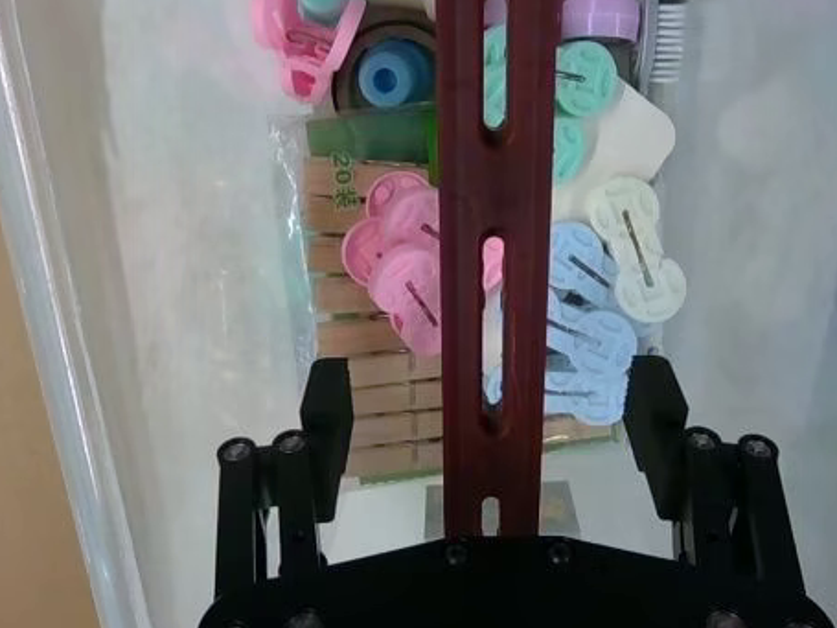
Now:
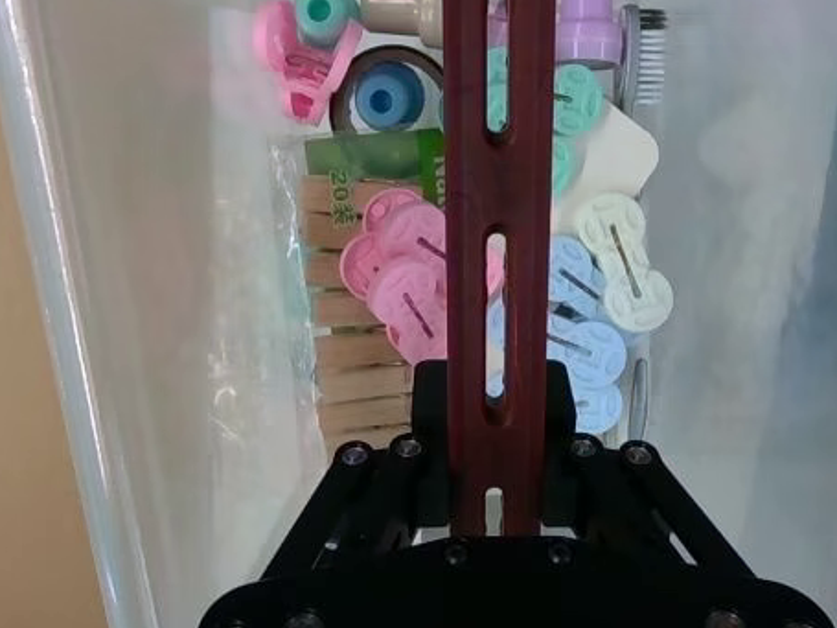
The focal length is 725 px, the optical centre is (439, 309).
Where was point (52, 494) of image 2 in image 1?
[1, 493]
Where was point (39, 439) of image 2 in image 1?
out of view
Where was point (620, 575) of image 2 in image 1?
on the gripper
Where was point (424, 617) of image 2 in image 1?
on the gripper
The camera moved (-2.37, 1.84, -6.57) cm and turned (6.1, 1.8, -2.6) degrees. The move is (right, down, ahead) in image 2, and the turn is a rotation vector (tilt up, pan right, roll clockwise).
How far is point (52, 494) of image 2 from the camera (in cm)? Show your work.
Match in image 1: (1, 493)
Lens distortion: small
With the camera's turn undone = (1, 493) rotated by (-6.1, -1.8, 2.6) degrees = (-56, 560)
Parallax in x = -56 - 52 = -108 px
Pixels from centre = -56 - 439 = -495 px
Depth = (focal length × move right - pixels from centre × move ahead) / parallax = (725 × (-2.37) - (-495) × (-6.57)) / (-108) = (-1718.25 - 3252.15) / (-108) = -4970.4 / (-108) = 46.0 cm
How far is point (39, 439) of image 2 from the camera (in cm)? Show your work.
Match in image 1: out of view, so can't triangulate
Depth by eye ≈ 44.5 cm
